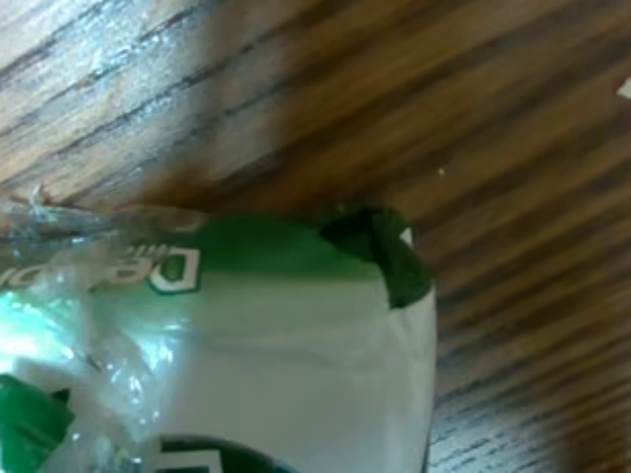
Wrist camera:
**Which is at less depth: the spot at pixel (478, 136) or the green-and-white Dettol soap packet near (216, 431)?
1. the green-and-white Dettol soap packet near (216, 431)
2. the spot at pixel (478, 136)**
1. the green-and-white Dettol soap packet near (216, 431)

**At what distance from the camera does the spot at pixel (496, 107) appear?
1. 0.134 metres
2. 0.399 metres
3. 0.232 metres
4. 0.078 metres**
4. 0.078 metres

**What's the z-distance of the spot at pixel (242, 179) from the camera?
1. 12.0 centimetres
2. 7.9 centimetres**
2. 7.9 centimetres

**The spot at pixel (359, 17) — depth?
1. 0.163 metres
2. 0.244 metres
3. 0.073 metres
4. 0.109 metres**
3. 0.073 metres

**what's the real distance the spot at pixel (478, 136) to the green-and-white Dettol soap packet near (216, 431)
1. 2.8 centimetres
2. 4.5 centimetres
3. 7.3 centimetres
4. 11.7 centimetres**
2. 4.5 centimetres

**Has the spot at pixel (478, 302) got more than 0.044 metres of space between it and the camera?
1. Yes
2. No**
1. Yes

